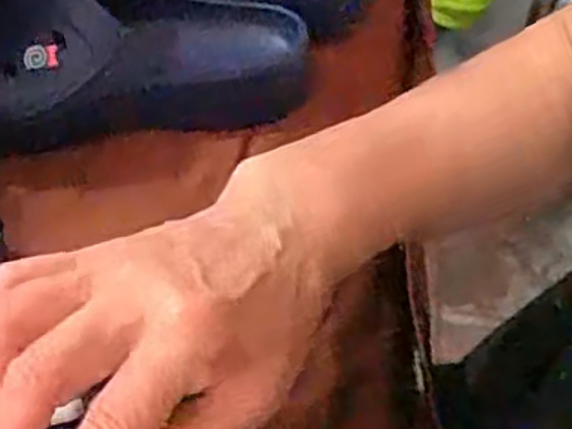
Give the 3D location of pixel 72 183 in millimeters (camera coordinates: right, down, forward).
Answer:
(-120, -17, 468)

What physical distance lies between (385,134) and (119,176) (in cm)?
17.9

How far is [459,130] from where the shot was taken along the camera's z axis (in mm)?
366

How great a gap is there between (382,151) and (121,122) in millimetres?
194

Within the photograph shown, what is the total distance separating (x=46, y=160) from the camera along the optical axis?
47.4 cm

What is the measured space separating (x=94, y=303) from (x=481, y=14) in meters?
1.342

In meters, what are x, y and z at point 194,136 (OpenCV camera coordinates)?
(-0.054, -0.046, 0.498)

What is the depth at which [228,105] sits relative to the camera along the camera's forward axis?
503 millimetres

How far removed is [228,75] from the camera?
1.623 ft

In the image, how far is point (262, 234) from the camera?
28.8 centimetres

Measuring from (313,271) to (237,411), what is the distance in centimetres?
5.3

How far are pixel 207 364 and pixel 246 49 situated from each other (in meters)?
0.293

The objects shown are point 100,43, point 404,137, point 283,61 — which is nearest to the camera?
point 404,137

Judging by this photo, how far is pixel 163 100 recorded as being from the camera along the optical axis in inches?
19.03

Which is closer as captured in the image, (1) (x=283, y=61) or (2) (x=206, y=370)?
(2) (x=206, y=370)

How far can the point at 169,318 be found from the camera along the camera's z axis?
25.2 cm

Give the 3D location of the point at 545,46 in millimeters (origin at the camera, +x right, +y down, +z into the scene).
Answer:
(113, -75, 399)

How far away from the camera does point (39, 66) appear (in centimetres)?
46.2

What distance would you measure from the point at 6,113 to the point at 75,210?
2.72 inches

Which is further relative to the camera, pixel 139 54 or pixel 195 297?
pixel 139 54

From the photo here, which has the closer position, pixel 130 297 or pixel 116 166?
pixel 130 297

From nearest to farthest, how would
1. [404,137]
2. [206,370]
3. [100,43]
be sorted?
[206,370]
[404,137]
[100,43]

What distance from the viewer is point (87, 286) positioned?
0.870 ft
